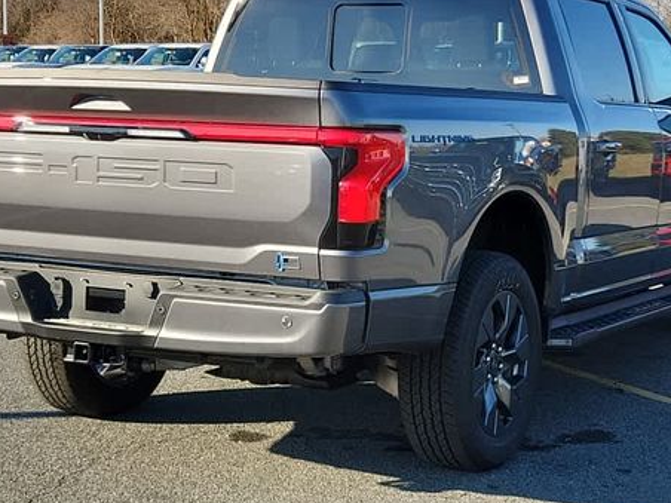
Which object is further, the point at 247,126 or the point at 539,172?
the point at 539,172

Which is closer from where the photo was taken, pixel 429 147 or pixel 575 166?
pixel 429 147

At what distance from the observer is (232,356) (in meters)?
4.20

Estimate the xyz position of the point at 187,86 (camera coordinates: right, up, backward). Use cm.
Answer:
(-50, 56, -412)

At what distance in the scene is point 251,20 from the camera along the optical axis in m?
6.44

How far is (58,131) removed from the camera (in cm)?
434

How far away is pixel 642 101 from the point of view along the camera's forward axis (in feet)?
21.0

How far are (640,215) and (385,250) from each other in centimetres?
252

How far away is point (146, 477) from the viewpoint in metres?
4.72

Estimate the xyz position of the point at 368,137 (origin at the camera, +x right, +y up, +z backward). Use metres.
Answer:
(0.11, 0.38, -4.01)

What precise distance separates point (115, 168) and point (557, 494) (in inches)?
81.5

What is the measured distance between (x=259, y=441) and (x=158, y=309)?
1.23 metres

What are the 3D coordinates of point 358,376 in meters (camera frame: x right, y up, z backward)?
(0.09, -0.48, -4.66)

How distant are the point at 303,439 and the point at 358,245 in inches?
59.7

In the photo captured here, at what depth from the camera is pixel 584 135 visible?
5.51 meters

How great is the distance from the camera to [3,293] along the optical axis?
14.4ft

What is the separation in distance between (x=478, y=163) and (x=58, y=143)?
1.56m

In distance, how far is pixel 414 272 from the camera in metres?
4.27

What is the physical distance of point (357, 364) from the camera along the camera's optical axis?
4.45 m

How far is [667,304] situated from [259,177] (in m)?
3.23
